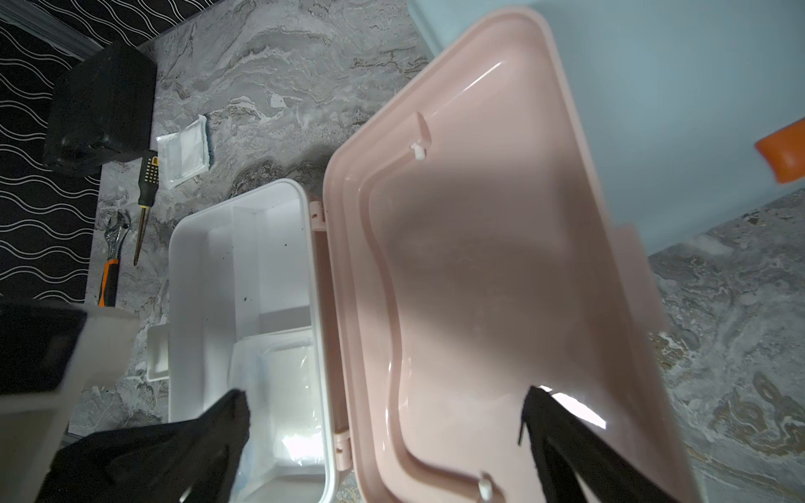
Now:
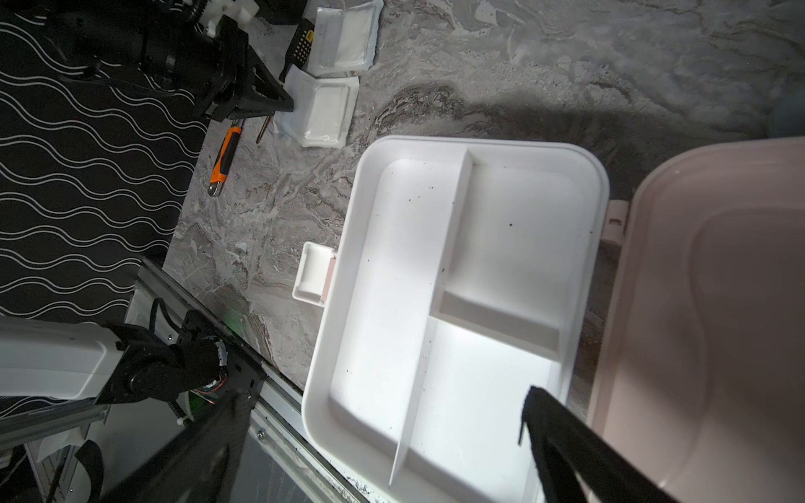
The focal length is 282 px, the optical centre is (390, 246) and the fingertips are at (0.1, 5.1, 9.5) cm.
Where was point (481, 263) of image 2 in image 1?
[272, 282]
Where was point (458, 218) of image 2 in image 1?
[252, 256]
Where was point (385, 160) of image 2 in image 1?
[196, 236]
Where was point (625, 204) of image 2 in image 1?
[316, 202]
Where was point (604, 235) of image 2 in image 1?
[313, 227]
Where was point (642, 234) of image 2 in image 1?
[336, 216]
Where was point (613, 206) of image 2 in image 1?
[311, 206]
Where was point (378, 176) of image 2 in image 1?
[199, 249]
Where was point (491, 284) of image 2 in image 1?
[281, 293]
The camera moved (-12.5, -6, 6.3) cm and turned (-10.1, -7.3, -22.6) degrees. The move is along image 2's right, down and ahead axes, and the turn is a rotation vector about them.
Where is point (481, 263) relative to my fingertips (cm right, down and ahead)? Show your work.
In image 1: (272, 282)
Lens distortion: small
Without the rotation = (272, 282) rotated by (10.1, 7.3, 22.6) degrees = (316, 193)
Shift in x = 316 − 481 = -165 px
Pixels from centre = 316 − 390 = -74 px
Depth = (focal length × move right − pixels from centre × move ahead) ÷ shift = (282 × (-12.5) − (-74) × 6.3) ÷ (-165) = (-3525 − (-466.2)) ÷ (-165) = -3058.8 ÷ (-165) = 18.5 cm
Right of the camera = (x − centre x) × depth ÷ focal length = (481 − 390) × 18.5 ÷ 282 = 6.0 cm
Down from the camera = (y − centre y) × depth ÷ focal length = (263 − 246) × 18.5 ÷ 282 = 1.1 cm
Offset = (right, down, depth) − fingertips = (6.0, 1.1, 18.5) − (0.1, 5.1, 9.5) = (5.9, -4.0, 9.0) cm
Between the fingers? no
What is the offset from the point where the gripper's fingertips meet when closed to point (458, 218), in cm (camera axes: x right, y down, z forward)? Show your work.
In image 1: (252, 256)
Lens distortion: small
Without the rotation = (252, 256) rotated by (10.1, 7.3, 22.6) degrees = (307, 162)
Shift in x = 307 − 458 = -151 px
Pixels from centre = 307 − 390 = -83 px
Depth = (focal length × move right − pixels from centre × move ahead) ÷ shift = (282 × (-12.5) − (-83) × 6.3) ÷ (-151) = (-3525 − (-522.9)) ÷ (-151) = -3002.1 ÷ (-151) = 19.9 cm
Right of the camera ≈ 4.8 cm
Down from the camera ≈ -1.8 cm
Offset = (right, down, depth) − fingertips = (4.8, -1.8, 19.9) − (0.1, 5.1, 9.5) = (4.7, -6.9, 10.4) cm
Between the fingers? no
